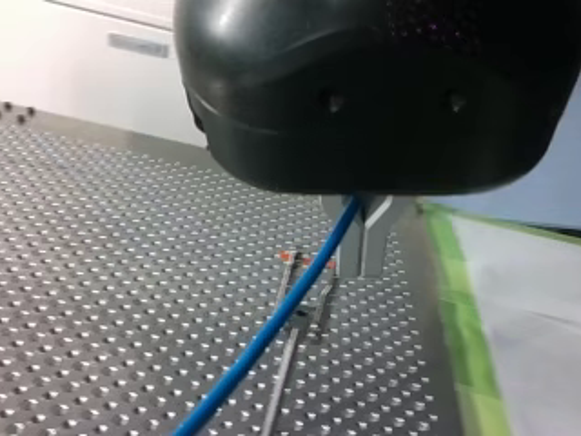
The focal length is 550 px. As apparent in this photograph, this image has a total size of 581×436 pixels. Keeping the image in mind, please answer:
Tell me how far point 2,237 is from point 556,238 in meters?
0.700

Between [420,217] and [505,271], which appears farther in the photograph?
[420,217]

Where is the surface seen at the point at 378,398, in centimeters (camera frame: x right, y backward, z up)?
(7.1, -43.8, -14.6)

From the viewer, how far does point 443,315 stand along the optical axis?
555 millimetres

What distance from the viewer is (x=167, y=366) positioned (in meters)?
0.427

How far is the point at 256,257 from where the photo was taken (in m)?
0.576

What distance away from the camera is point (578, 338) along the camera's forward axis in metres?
0.583

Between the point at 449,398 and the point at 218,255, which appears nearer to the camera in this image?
the point at 449,398

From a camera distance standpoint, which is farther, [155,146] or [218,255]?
[155,146]

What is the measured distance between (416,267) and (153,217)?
0.297 m

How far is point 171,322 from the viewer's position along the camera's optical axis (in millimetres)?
467

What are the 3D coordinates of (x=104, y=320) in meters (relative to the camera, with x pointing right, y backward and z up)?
(-0.150, -0.453, -0.083)

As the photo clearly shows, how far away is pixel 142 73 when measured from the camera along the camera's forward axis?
1.184 meters

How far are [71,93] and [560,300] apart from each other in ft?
3.365

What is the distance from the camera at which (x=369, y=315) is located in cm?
53.0

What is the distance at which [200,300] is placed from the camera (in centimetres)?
49.7

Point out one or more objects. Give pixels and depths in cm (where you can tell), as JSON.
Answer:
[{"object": "blue cable", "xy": [265, 331]}, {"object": "orange-tipped clip", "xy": [285, 257]}, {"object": "thin post", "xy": [280, 384], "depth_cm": 34.9}, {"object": "perforated table", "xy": [66, 273], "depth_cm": 49.4}]

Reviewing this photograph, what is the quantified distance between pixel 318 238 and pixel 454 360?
0.209 metres
